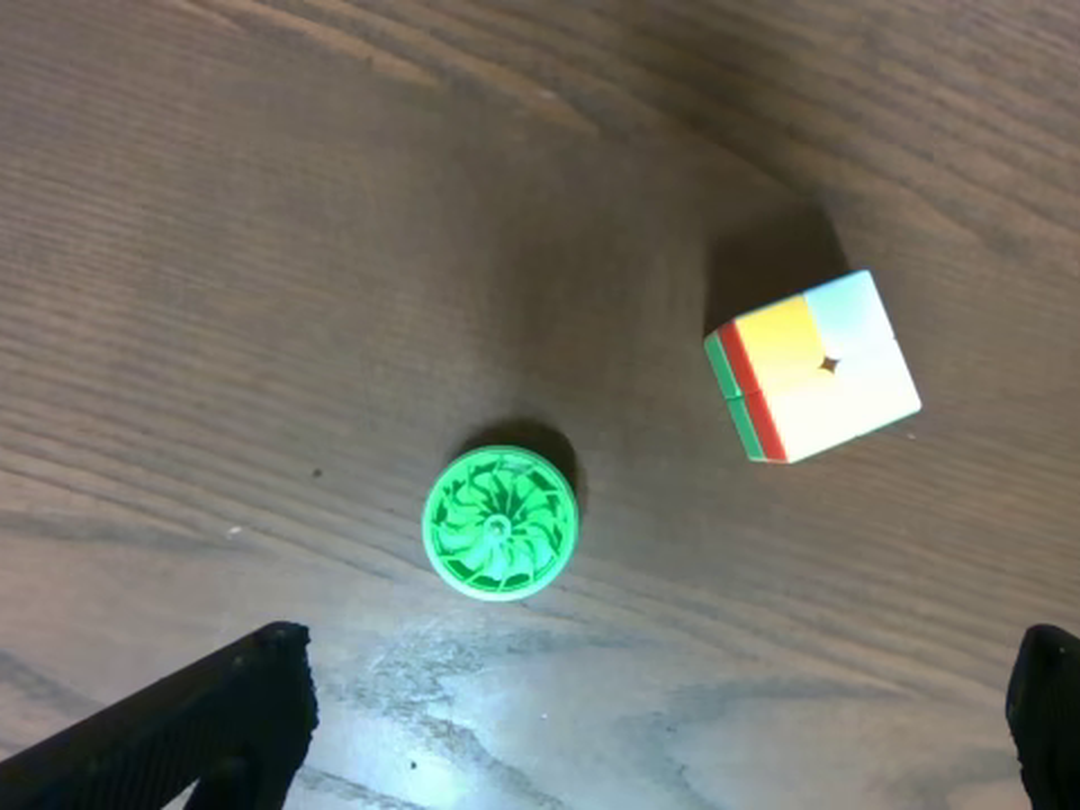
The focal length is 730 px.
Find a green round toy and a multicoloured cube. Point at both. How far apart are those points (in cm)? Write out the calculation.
Green round toy: pixel (498, 518), depth ≈ 24.1 cm
Multicoloured cube: pixel (808, 363), depth ≈ 23.2 cm
Difference in the image plane ≈ 11.2 cm
Depth difference = 24.1 − 23.2 = 0.9 cm
Total distance = √(difference in the image plane² + depth difference²) = √(11.2² + 0.9²) = 11.2 cm
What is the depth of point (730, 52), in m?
0.288
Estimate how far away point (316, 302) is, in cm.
26.4
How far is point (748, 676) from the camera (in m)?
0.276
